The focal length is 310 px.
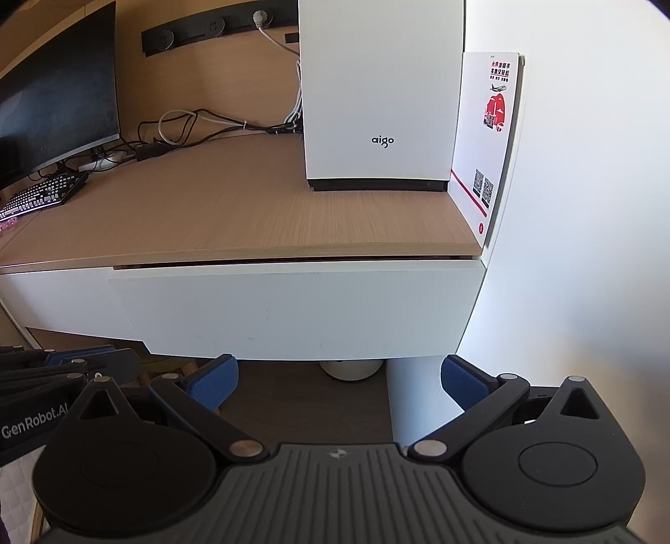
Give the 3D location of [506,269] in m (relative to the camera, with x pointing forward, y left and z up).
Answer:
(0.269, -0.160, 0.018)

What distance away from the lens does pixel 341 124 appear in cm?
35.1

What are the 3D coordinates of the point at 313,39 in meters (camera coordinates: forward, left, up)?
(0.277, 0.031, 0.290)

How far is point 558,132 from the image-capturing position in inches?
6.39

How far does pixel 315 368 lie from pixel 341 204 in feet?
2.615

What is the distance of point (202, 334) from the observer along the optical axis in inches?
16.00

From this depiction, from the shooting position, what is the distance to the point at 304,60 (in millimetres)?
295

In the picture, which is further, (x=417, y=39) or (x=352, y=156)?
(x=352, y=156)

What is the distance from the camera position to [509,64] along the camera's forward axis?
0.624 ft

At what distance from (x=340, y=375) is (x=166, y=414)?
970mm

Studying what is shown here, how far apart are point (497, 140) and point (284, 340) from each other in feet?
1.159

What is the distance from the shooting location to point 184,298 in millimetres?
359

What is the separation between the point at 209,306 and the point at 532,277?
1.179 feet

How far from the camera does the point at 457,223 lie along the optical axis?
13.59 inches

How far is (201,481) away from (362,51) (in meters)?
0.400

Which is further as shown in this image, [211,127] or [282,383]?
[282,383]

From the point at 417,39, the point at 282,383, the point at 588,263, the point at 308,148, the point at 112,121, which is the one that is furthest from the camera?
the point at 282,383

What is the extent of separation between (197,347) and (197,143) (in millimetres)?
564

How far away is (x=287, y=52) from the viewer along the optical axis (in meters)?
0.570

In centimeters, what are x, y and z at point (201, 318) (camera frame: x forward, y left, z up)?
(38.5, 18.6, -4.1)

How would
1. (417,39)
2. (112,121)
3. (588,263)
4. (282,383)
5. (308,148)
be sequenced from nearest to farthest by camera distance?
(588,263) < (417,39) < (308,148) < (112,121) < (282,383)

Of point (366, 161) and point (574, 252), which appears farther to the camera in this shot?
point (366, 161)

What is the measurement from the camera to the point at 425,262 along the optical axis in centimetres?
33.1
